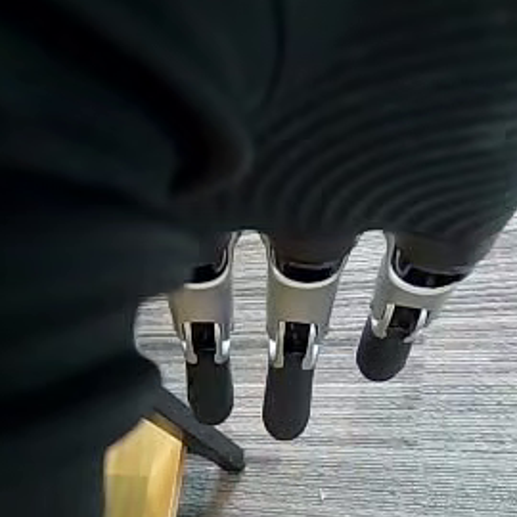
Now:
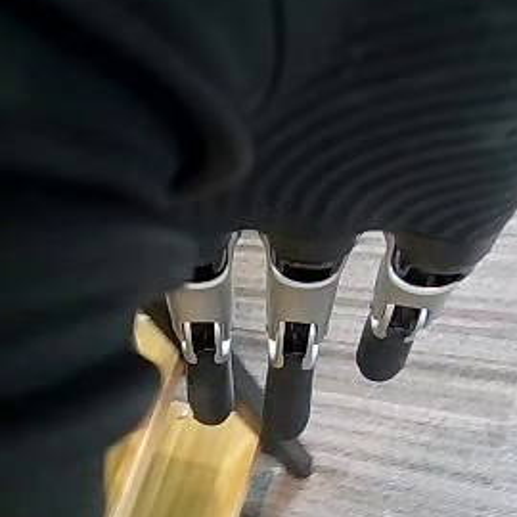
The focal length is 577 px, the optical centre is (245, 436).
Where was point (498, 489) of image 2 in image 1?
[422, 449]
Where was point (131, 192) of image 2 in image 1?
on the gripper
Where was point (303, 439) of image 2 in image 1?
[232, 433]
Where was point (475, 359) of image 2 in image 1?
hidden
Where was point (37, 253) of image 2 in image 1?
on the gripper
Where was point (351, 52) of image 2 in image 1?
on the gripper
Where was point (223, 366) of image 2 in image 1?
on the gripper
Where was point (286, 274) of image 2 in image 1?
on the gripper
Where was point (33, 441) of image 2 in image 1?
on the gripper
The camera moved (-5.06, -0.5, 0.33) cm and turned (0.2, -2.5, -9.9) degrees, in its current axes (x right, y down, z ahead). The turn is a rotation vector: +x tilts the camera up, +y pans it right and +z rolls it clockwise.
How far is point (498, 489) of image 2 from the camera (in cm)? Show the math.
Match in image 1: (422, 449)
Lens distortion: small
Without the rotation = (422, 449) rotated by (-0.2, 2.5, 9.9) degrees = (445, 484)
Disparity in x = 445 − 498 = -53 px
Pixels from centre = 445 − 245 = 200 px
Depth = (focal length × move right − pixels from centre × move ahead) ÷ disparity = (577 × (-5.06) − 200 × 0.33) ÷ (-53) = (-2919.62 − 66) ÷ (-53) = -2985.62 ÷ (-53) = 56.3 cm
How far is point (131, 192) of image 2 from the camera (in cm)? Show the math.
Match in image 1: it moves with the camera, so can't triangulate
Depth by eye ≈ 4.9 cm
